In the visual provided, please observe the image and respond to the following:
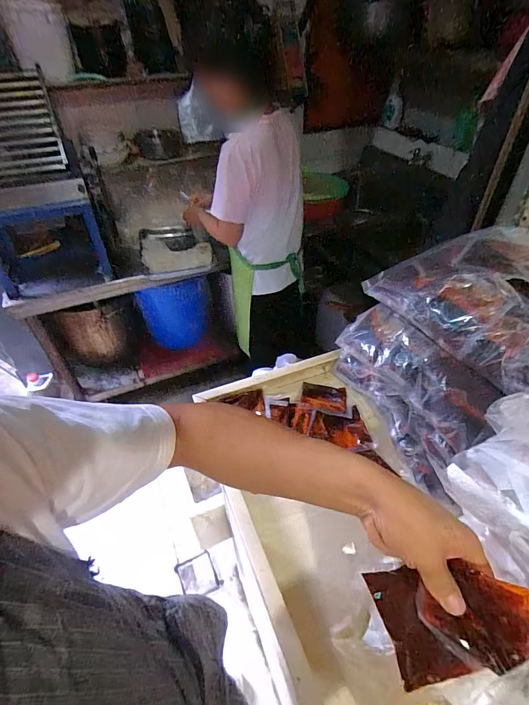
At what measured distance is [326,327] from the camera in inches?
70.26

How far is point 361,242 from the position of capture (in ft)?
4.715

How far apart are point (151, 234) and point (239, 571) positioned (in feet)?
4.838

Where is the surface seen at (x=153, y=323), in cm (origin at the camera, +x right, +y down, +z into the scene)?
(-55.6, -14.5, 182.6)

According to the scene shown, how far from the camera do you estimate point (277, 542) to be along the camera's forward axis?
47.9 centimetres

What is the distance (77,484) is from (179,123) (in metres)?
1.709

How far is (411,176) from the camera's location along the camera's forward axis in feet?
3.897

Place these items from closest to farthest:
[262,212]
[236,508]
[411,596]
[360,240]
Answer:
[411,596] < [236,508] < [262,212] < [360,240]

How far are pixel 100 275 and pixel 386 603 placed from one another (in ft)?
5.014

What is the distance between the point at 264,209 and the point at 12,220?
94.6cm

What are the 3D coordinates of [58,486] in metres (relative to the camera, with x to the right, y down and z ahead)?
(-0.160, 0.104, 0.282)

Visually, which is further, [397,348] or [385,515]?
[397,348]

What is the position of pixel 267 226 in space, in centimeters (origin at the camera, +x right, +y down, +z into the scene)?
(1.2, -46.2, 133.1)

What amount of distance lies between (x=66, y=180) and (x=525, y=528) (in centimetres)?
151.6

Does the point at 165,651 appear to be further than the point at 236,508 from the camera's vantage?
No

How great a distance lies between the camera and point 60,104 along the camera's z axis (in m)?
1.615

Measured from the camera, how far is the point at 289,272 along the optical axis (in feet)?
4.645

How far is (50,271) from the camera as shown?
4.955 feet

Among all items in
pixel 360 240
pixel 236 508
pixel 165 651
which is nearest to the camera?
pixel 165 651

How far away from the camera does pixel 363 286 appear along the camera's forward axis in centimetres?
61.5

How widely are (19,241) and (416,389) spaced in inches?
62.81

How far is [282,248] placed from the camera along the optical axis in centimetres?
140.2
